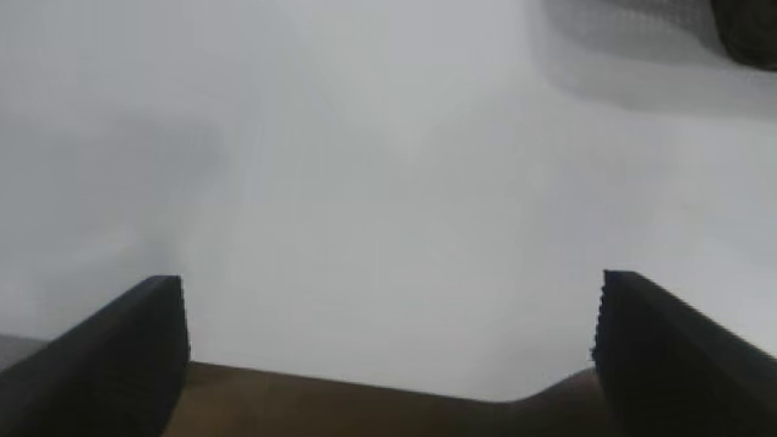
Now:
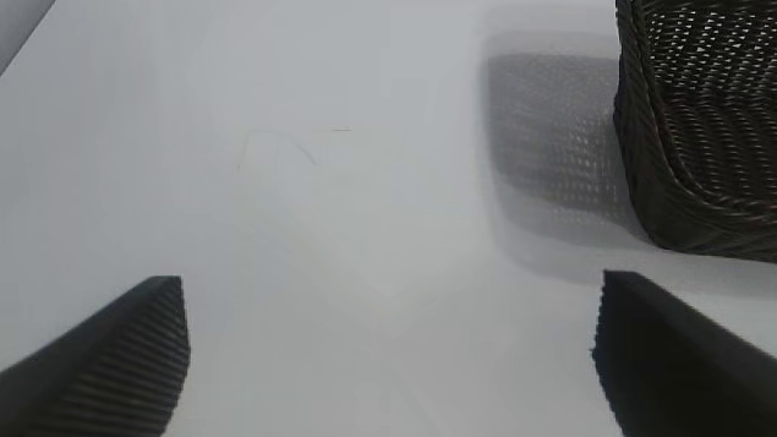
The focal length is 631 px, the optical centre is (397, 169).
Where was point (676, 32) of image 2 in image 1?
out of view
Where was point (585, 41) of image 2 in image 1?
out of view
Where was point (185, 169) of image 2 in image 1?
out of view
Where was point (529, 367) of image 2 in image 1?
[562, 209]
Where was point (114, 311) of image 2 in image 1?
on the gripper
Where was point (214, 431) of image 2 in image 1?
[215, 276]
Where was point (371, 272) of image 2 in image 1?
[384, 95]
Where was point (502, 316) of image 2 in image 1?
[536, 149]
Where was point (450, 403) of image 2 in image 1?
[471, 248]
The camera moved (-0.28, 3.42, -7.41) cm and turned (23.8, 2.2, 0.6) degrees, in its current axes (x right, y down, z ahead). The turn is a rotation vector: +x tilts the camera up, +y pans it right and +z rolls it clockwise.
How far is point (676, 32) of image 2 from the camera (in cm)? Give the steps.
Same point in image 1: out of view, so can't triangulate
Depth by eye ≈ 45.8 cm
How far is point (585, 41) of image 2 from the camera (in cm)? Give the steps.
Same point in image 1: out of view, so can't triangulate
Depth by eye ≈ 54.7 cm
